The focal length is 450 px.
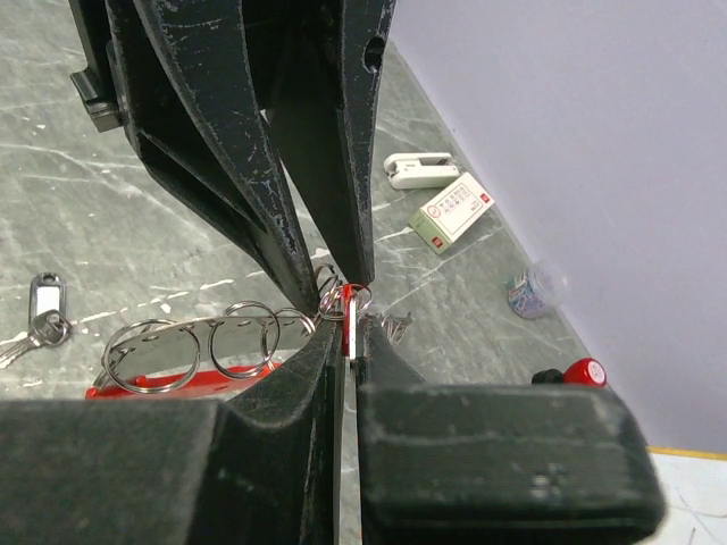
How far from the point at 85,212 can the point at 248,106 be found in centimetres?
34.8

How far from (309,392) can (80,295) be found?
1.141ft

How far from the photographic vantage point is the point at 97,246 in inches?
14.69

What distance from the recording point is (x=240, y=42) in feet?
0.326

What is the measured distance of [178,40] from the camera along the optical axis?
0.299 feet

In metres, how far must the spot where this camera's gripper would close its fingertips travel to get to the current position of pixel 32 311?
0.309

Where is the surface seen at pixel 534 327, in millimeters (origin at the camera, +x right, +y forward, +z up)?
(205, 563, -74)

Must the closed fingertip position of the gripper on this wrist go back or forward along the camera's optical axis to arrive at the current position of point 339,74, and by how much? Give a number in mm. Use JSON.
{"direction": "back", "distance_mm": 27}

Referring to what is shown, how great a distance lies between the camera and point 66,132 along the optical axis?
0.407m

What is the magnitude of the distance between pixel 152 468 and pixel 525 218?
658mm

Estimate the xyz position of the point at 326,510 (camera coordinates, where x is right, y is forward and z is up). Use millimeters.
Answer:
(-7, 72, -39)

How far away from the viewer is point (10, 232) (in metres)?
0.349

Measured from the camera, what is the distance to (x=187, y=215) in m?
0.424

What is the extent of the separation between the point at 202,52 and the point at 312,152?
0.196 feet

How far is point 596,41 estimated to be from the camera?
0.502 meters

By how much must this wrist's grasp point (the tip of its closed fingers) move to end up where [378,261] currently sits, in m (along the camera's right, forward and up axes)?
(0.011, 0.352, 0.025)

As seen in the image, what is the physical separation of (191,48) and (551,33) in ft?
1.868

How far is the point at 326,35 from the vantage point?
11.9 cm

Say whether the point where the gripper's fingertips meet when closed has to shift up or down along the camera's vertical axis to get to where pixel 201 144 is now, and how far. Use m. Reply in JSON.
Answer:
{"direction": "up", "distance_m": 0.056}

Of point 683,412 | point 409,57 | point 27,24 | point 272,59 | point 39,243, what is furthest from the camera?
point 409,57

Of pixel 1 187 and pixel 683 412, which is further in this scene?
pixel 683 412

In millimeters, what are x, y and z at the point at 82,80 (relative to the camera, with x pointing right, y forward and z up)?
(-90, 138, 59)

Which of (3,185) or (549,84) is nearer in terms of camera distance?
(3,185)

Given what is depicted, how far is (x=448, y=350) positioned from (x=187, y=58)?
0.432 metres

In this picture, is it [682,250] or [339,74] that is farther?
[682,250]

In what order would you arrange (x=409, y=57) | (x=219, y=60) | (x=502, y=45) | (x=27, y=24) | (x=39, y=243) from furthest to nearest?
(x=409, y=57)
(x=502, y=45)
(x=27, y=24)
(x=39, y=243)
(x=219, y=60)

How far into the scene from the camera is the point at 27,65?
1.382 feet
